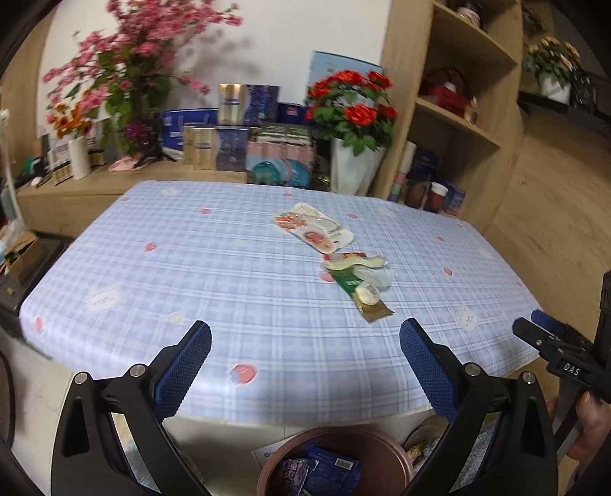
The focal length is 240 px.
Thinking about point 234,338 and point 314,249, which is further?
point 314,249

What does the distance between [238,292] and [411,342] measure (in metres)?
0.272

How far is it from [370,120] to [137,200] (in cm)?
63.6

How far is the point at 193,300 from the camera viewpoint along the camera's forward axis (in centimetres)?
29.8

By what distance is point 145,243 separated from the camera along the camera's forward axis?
14.60 inches

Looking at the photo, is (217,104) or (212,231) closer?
(212,231)

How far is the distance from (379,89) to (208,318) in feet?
2.381

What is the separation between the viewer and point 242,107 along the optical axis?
688 millimetres

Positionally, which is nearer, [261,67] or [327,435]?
[327,435]

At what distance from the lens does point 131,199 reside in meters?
0.494

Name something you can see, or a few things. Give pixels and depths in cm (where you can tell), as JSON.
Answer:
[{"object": "white pot", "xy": [354, 170], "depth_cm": 67.1}, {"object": "small round lid", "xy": [363, 293], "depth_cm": 32.4}, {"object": "pink blossom vase", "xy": [126, 76]}, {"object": "blue checked tablecloth", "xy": [190, 267], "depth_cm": 34.8}, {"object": "brown bin", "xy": [336, 461]}]

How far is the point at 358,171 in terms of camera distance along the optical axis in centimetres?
67.3

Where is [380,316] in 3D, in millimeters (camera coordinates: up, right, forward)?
(-94, 115, 332)

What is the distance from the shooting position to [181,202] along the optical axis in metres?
0.513

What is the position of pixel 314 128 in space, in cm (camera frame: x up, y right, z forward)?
(43.5, 3.7, 73.4)

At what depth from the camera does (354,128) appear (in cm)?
56.5

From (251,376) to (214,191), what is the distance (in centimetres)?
49.5

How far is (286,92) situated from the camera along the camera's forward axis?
79.6cm
